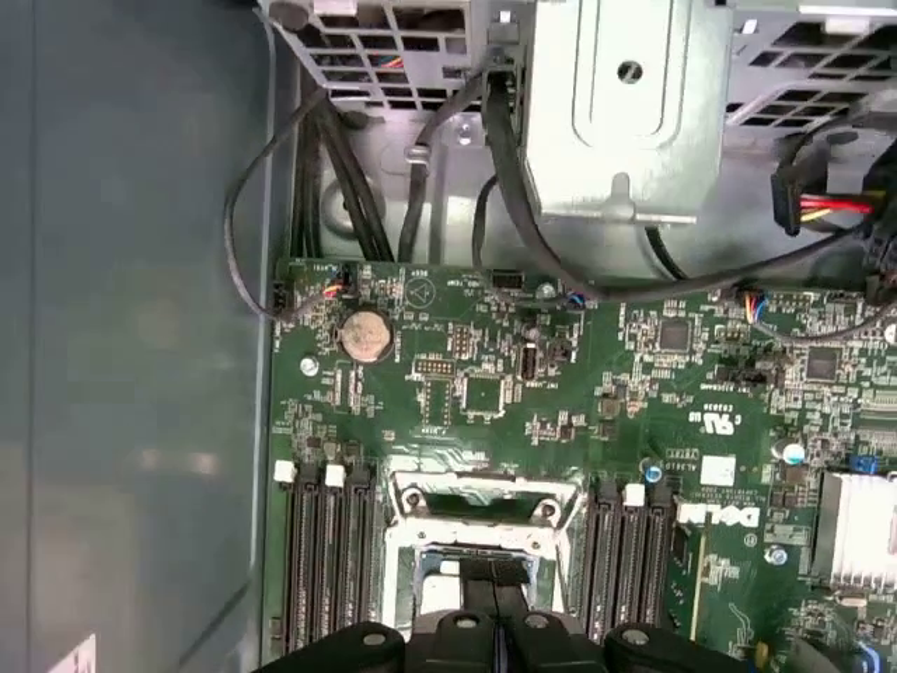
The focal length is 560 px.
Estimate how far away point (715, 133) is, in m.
0.136
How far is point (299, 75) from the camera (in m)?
0.230
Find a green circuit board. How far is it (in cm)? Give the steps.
Position in the image: (580, 391)
Edges: (271, 437), (818, 488)
Size in the image = √((818 − 271)² + (488 − 437)²) = 549 px
Physical size ≈ 22.3 cm
Distance = focal length × physical size / size in the image = 560 × 22.3 / 549 = 22.7 cm
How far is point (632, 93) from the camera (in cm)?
13.6
